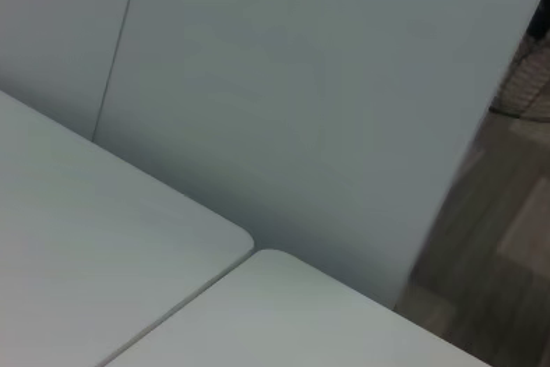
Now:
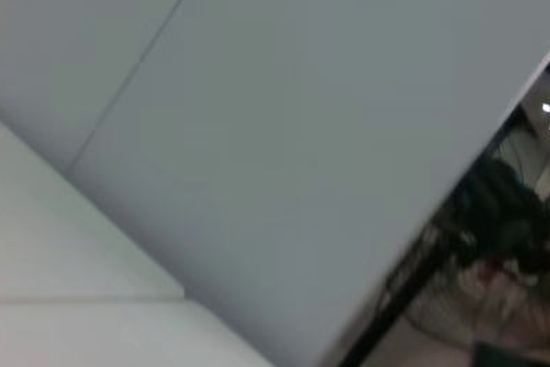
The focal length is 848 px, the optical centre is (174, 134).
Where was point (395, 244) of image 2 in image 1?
[462, 137]
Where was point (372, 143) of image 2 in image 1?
[410, 33]
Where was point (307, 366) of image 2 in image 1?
[401, 279]
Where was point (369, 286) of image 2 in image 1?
[444, 185]
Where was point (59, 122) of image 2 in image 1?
[70, 81]
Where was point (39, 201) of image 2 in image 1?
[76, 199]
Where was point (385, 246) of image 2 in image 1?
[452, 141]
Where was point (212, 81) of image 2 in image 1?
[216, 3]
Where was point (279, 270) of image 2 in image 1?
[344, 188]
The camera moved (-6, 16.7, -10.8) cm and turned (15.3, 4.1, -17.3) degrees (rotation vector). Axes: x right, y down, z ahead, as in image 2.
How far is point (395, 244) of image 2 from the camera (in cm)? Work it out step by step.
Same point in image 1: (462, 137)
Lens distortion: small
Corrected for the turn = (462, 137) rotated by (-15.3, -4.1, 17.3) degrees = (360, 444)
Disparity in y = 444 - 244 = 200 px
Pixels from centre = 444 - 134 = 310 px
Depth = (focal length * move down - pixels from centre * move ahead) / disparity = (848 * 16.7 - 310 * (-10.8)) / 200 = (14161.6 - (-3348)) / 200 = 17509.6 / 200 = 87.5 cm
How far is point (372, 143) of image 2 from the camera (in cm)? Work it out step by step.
Same point in image 1: (410, 33)
Lens distortion: small
Corrected for the turn = (410, 33) rotated by (-15.3, -4.1, 17.3) degrees = (334, 323)
Disparity in y = 323 - 143 = 180 px
Pixels from centre = 323 - 134 = 189 px
Depth = (focal length * move down - pixels from centre * move ahead) / disparity = (848 * 16.7 - 189 * (-10.8)) / 180 = (14161.6 - (-2041.2)) / 180 = 16202.8 / 180 = 90.0 cm
